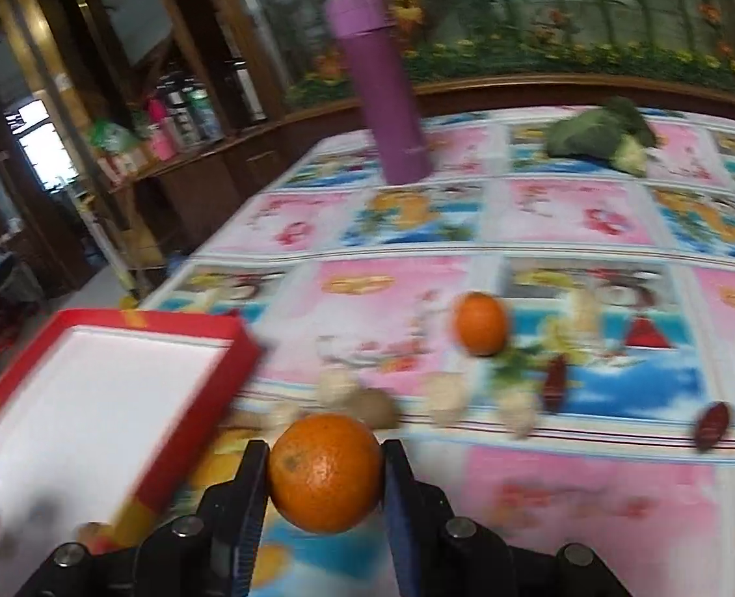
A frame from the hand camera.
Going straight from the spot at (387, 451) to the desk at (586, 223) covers 0.270 metres.
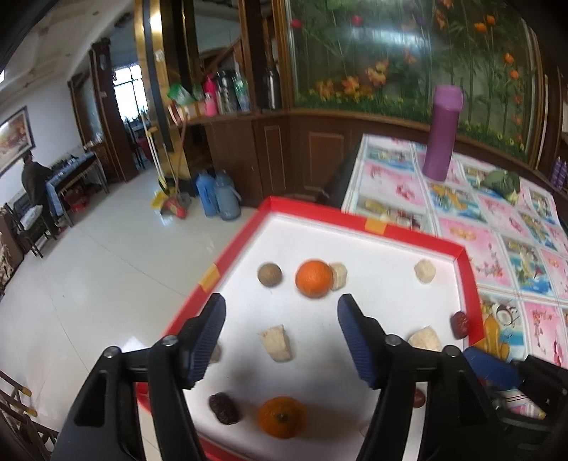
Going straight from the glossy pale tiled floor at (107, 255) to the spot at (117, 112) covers 2.361 metres.
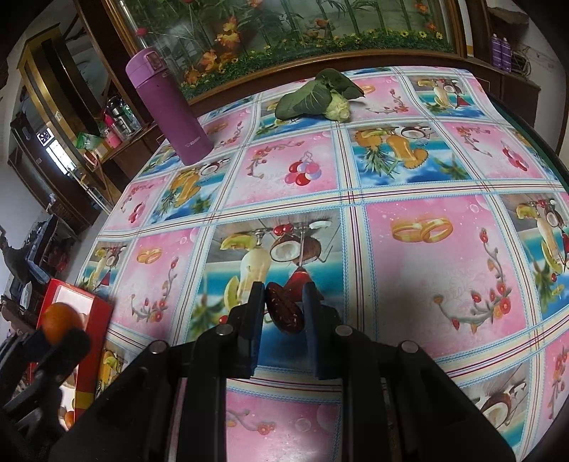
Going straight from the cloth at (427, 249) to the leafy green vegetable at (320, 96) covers 0.247 metres.
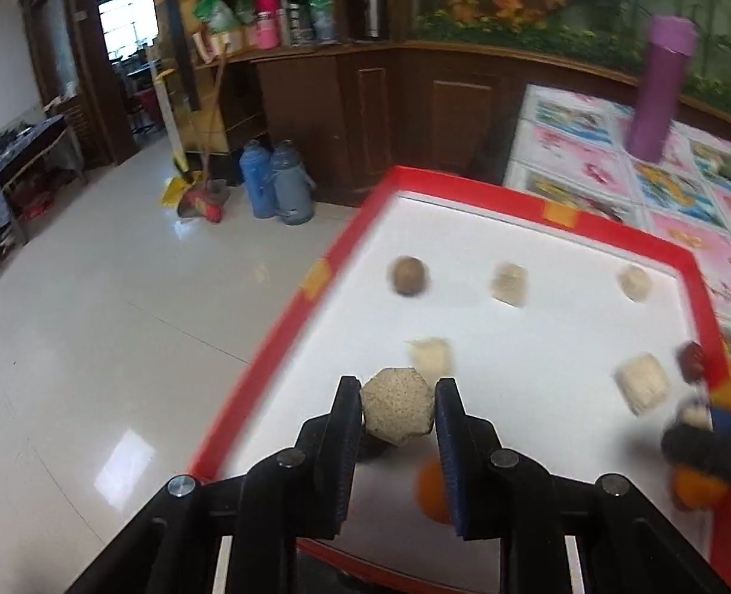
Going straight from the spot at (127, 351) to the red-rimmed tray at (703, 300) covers 1.605 metres.
